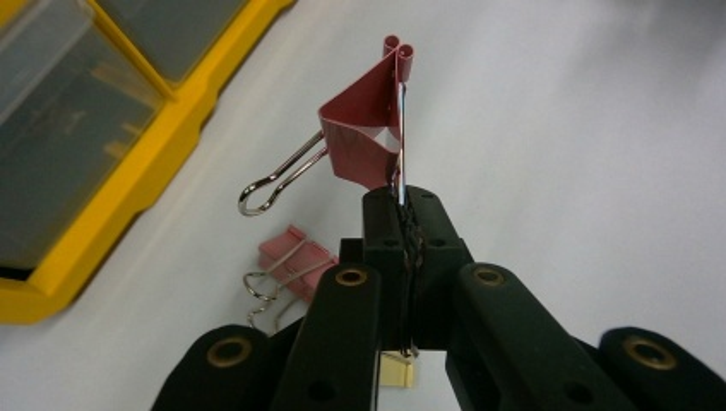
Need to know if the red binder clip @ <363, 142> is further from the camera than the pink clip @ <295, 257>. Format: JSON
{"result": false}
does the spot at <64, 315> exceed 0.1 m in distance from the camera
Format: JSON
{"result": true}
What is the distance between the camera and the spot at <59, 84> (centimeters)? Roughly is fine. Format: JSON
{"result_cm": 16}
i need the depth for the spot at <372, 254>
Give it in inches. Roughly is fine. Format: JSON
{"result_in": 3}
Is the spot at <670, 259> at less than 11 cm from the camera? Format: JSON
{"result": false}
